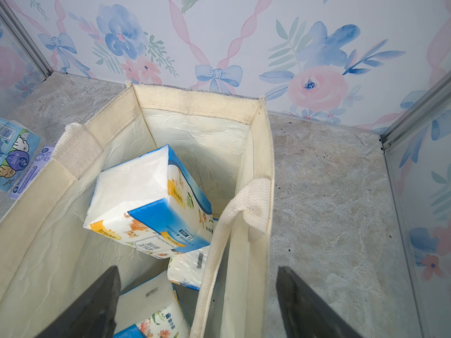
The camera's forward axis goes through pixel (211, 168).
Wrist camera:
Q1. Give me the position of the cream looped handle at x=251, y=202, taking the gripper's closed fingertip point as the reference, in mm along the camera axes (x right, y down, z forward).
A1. (36, -27, 48)

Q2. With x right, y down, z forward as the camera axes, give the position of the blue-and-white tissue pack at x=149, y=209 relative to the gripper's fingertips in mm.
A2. (-47, -17, 72)

